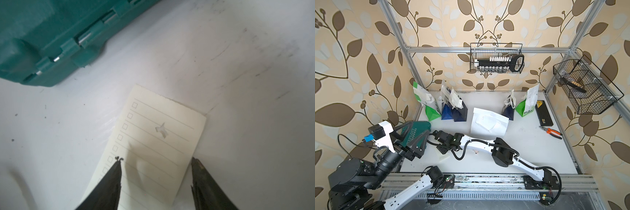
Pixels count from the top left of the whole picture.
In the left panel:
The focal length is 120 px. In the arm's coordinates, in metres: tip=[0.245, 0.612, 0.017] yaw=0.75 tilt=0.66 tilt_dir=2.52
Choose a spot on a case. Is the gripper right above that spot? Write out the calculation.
Case: pixel (25, 29)
Where the gripper would land: (156, 166)
Offset right in the image ≈ -0.081 m
Offset up in the image ≈ 0.088 m
Image right, in the arm's axes = (cos(yaw), sin(yaw)) = (cos(0.75), sin(0.75)) = (0.732, 0.682)
Image up, in the arm's axes = (-sin(yaw), cos(yaw)) = (-0.682, 0.732)
Move = offset right × image right + offset up × image up = -0.081 × (0.732, 0.682) + 0.088 × (-0.682, 0.732) = (-0.119, 0.009) m
New position = tip + move = (0.245, 0.612) + (-0.119, 0.009) = (0.126, 0.621) m
Distance to move = √((-0.119)² + 0.009²) = 0.119 m
Lined up (within 0.02 m)? 0.119 ≥ 0.02, so no
